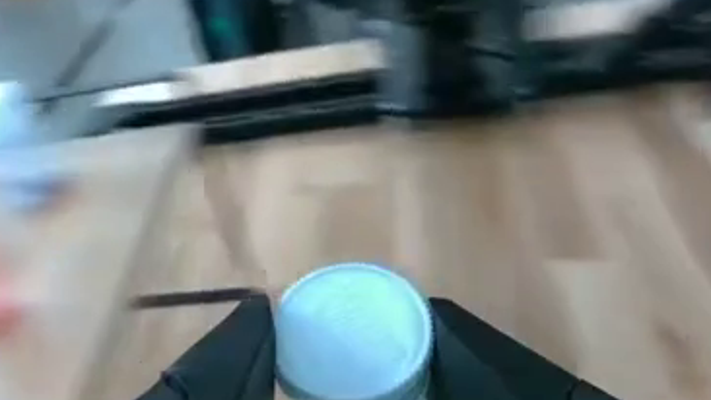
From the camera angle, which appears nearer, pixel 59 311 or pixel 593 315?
pixel 59 311

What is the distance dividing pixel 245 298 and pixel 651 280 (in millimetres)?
268

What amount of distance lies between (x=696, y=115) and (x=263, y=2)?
170.3 centimetres

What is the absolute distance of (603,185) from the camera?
1.584 feet

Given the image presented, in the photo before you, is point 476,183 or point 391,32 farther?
point 391,32

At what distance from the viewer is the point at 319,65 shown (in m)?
0.70

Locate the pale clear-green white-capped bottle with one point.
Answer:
(352, 391)

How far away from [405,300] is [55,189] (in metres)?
0.28

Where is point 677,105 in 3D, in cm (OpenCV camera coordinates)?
(26.5, -7.8, 54.7)

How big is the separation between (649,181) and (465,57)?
18.7 cm

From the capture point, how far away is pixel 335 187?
53.6 cm

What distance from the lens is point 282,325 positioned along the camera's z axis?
9.8cm

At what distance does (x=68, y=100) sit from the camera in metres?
2.80

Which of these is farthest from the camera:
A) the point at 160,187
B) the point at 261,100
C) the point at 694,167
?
the point at 261,100

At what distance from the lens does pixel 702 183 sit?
46.8 cm

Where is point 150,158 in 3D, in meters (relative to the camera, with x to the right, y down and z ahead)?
(-0.112, -0.023, 0.335)

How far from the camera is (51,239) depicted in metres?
0.29

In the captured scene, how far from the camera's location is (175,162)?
32.9 cm
